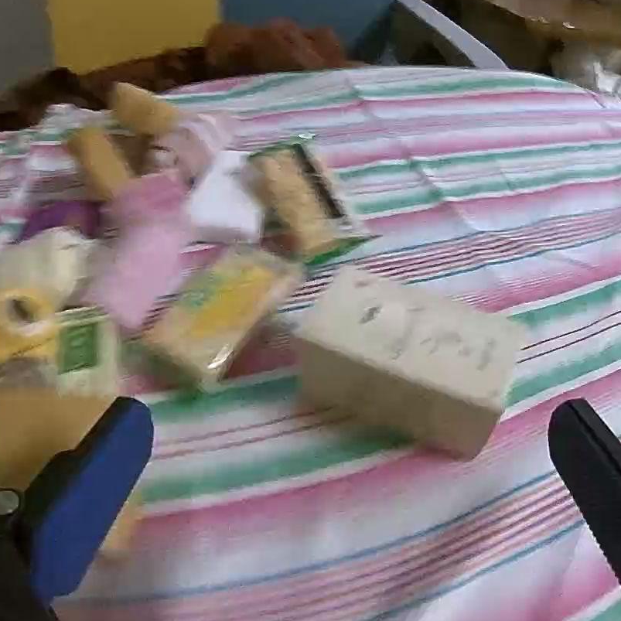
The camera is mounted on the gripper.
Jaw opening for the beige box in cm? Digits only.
9.8
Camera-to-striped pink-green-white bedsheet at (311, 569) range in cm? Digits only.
17.4
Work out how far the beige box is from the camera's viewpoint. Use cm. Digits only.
20.1
